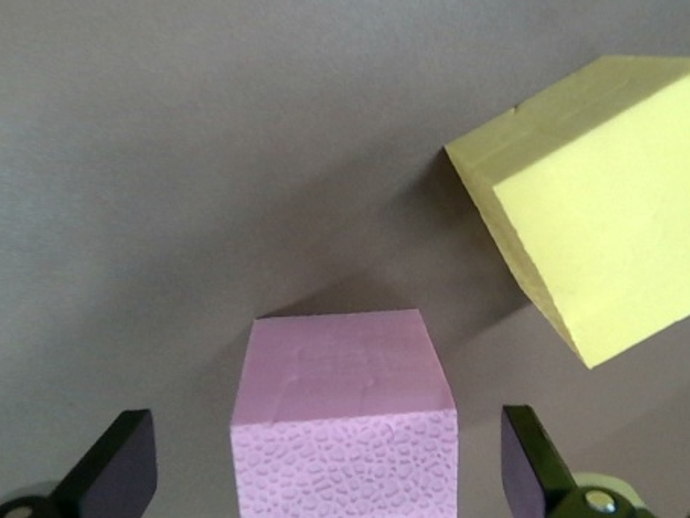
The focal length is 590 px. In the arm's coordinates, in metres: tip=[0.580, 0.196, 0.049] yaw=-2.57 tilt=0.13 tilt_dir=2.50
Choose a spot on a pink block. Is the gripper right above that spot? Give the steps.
Pink block: at (348, 438)
Spot straight below the gripper: (329, 418)
Gap right in the image ≈ 0.005 m
Gap up in the image ≈ 0.002 m
Image right, in the arm's axes = (cos(yaw), sin(yaw)) = (cos(-2.57), sin(-2.57)) = (-0.841, -0.541)
Image up, in the arm's axes = (-sin(yaw), cos(yaw)) = (0.541, -0.841)
Move = gap right * image right + gap up * image up = 0.005 * (-0.841, -0.541) + 0.002 * (0.541, -0.841) = (-0.003, -0.004) m
Target = tip + move = (0.580, 0.196) + (-0.003, -0.004) = (0.577, 0.192) m
Distance to move = sqrt((-0.003)^2 + (-0.004)^2) = 0.005 m
Lined up (within 0.02 m)? 0.005 < 0.02, so yes
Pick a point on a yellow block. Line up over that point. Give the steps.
Yellow block: at (632, 201)
Spot straight below the gripper: (329, 418)
Gap right in the image ≈ 0.078 m
Gap up in the image ≈ 0.062 m
Image right, in the arm's axes = (cos(yaw), sin(yaw)) = (cos(-2.57), sin(-2.57)) = (-0.841, -0.541)
Image up, in the arm's axes = (-sin(yaw), cos(yaw)) = (0.541, -0.841)
Move = gap right * image right + gap up * image up = 0.078 * (-0.841, -0.541) + 0.062 * (0.541, -0.841) = (-0.032, -0.094) m
Target = tip + move = (0.580, 0.196) + (-0.032, -0.094) = (0.548, 0.102) m
Distance to move = sqrt((-0.032)^2 + (-0.094)^2) = 0.099 m
Lined up before the move (within 0.02 m)? 0.099 >= 0.02, so no
